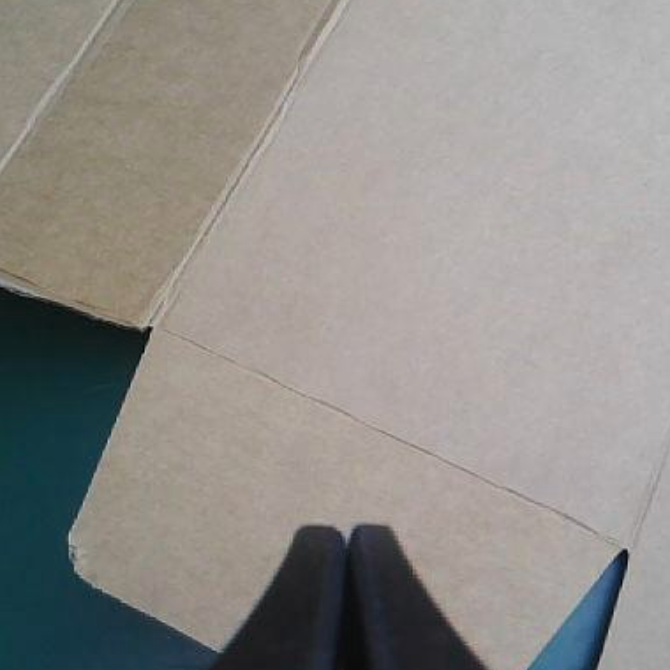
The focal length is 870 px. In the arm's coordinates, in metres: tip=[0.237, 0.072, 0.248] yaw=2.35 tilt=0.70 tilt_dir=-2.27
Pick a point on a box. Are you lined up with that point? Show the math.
Box: at (533, 189)
Where the gripper would land if it went straight down: (371, 629)
Error right in the picture ≈ 0.061 m
Error up in the picture ≈ 0.161 m
Picture right, in the arm's axes = (cos(yaw), sin(yaw)) = (cos(2.35), sin(2.35)) = (-0.703, 0.711)
Picture up, in the arm's axes = (-sin(yaw), cos(yaw)) = (-0.711, -0.703)
Move = error right × picture right + error up × picture up = 0.061 × (-0.703, 0.711) + 0.161 × (-0.711, -0.703) = (-0.157, -0.070) m
New position = tip + move = (0.237, 0.072) + (-0.157, -0.070) = (0.080, 0.002) m
Length of the move = √((-0.157)² + (-0.070)²) = 0.172 m
Lined up (within 0.02 m)? 0.172 ≥ 0.02, so no
